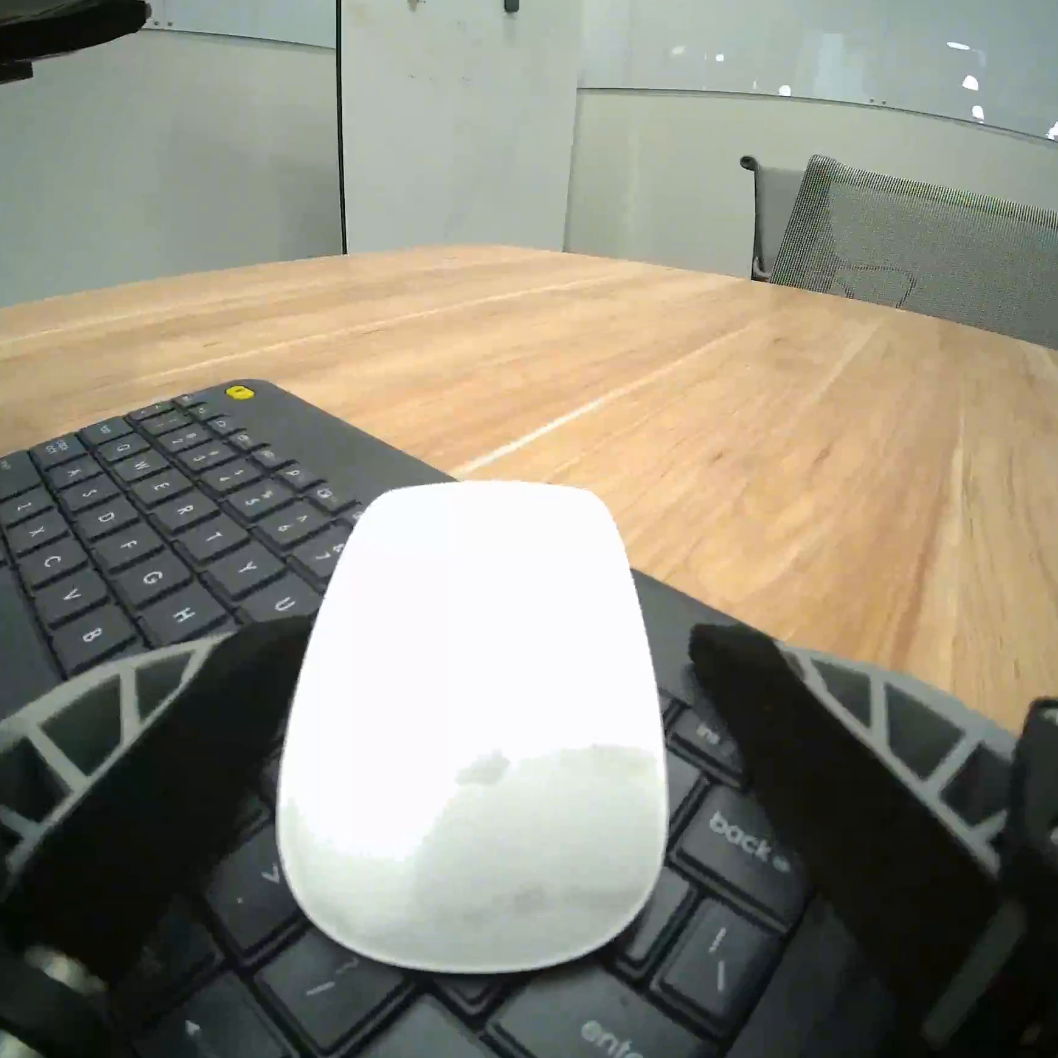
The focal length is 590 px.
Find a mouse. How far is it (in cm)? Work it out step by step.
Pixel: (473, 725)
Endpoints: (286, 727), (663, 727)
Apparent size = 663 - 286 = 377 px
True size ≈ 5.6 cm
Depth = focal length * true size / apparent size = 590 * 5.6 / 377 = 8.8 cm
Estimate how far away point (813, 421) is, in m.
0.308
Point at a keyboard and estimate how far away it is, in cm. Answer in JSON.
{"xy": [113, 546], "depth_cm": 14.5}
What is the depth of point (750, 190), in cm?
237.8
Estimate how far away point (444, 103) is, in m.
1.999
